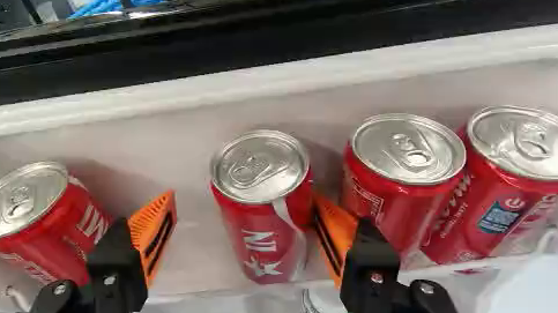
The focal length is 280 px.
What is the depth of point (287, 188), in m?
0.14
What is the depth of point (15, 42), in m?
0.14
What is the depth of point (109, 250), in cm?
12.2
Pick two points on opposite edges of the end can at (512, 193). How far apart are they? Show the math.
True size ≈ 8.6 cm
Endpoints: (492, 255), (541, 110)
Size in the image = √((541 - 492)² + (255 - 110)²) = 153 px
